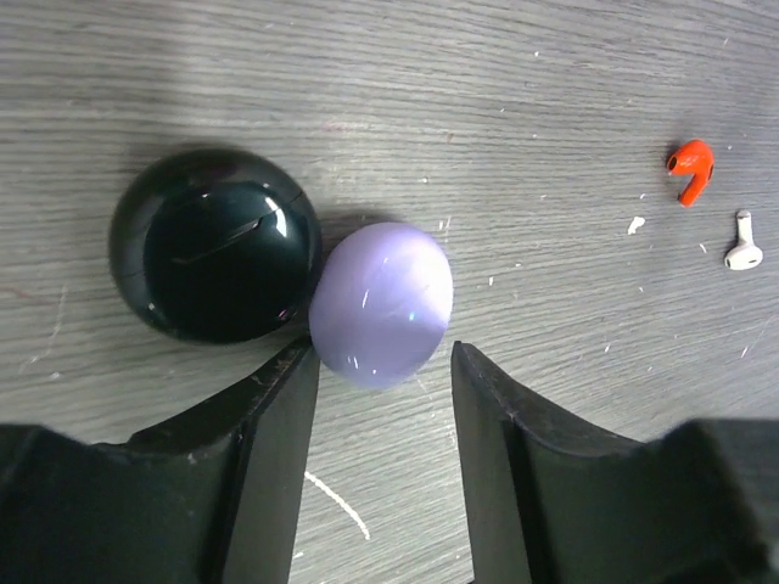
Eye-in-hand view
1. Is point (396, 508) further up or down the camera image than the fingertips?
Point (396, 508) is further down in the camera image.
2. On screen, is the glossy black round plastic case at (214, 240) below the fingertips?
No.
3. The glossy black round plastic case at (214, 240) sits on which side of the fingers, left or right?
Should be left.
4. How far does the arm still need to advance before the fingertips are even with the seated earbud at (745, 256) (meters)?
That'd be 0.096 m.
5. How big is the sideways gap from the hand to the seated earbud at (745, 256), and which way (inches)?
Something like 7.6 in right.
